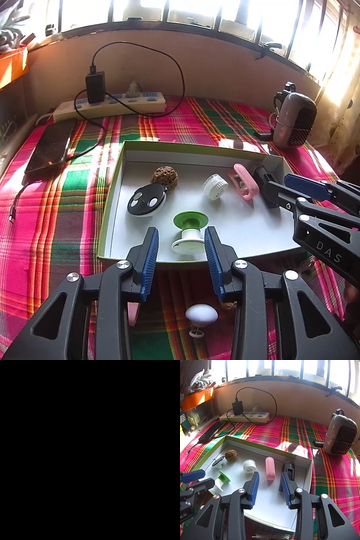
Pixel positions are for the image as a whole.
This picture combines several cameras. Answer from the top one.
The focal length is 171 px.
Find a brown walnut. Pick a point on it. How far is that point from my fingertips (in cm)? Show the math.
Where the fingertips would meet: at (180, 232), depth ≈ 13.1 cm
Brown walnut: at (165, 176), depth ≈ 18.1 cm
Forward = object depth - fingertip depth = 18.1 - 13.1 = 5.0 cm
Right of the fingertips ≈ -1.7 cm
Down from the fingertips ≈ -4.7 cm
Straight-line distance = sqrt(forward^2 + right^2 + down^2) = sqrt(5.0^2 + (-1.7)^2 + (-4.7)^2) = 7.1 cm
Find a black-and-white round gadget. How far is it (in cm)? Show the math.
Location: (148, 201)
Edges: (132, 215), (161, 185)
Apparent size = sqrt((161 - 132)^2 + (215 - 185)^2) = 42 px
Physical size ≈ 4.2 cm
Depth = focal length * physical size / apparent size = 171 * 4.2 / 42 = 17.1 cm
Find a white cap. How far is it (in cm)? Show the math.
Location: (215, 187)
Edges: (206, 195), (222, 178)
Apparent size = sqrt((222 - 206)^2 + (195 - 178)^2) = 23 px
Physical size ≈ 2.7 cm
Depth = focal length * physical size / apparent size = 171 * 2.7 / 23 = 20.1 cm
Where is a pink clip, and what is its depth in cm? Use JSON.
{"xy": [244, 181], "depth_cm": 20.1}
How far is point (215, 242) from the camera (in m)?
0.098
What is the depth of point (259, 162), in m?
0.241
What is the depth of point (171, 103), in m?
0.390
